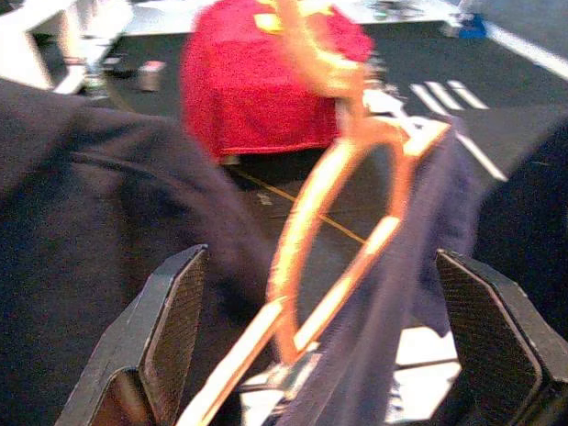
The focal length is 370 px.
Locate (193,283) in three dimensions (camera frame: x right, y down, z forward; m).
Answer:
(-0.024, 0.018, 0.095)

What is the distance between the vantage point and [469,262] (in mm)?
97

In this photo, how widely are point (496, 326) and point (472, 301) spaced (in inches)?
0.45

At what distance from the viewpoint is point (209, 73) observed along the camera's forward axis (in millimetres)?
938

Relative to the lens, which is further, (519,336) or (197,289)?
(197,289)

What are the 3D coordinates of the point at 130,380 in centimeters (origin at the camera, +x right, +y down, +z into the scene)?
(-2.7, 3.0, 6.5)

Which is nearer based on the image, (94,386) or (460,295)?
(94,386)

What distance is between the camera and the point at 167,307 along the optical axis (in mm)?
78

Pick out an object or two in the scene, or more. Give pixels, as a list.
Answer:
- pink hanger (328,196)

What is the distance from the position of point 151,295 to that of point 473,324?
7.7cm

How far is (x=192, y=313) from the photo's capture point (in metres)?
0.09

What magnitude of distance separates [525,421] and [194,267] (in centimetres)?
7.9

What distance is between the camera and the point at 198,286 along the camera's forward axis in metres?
0.10

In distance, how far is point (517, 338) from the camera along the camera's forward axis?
0.07 m

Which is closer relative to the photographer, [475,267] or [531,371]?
[531,371]

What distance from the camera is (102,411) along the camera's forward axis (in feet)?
0.20

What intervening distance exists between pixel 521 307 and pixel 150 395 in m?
0.08

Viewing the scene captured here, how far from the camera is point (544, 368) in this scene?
6.6cm
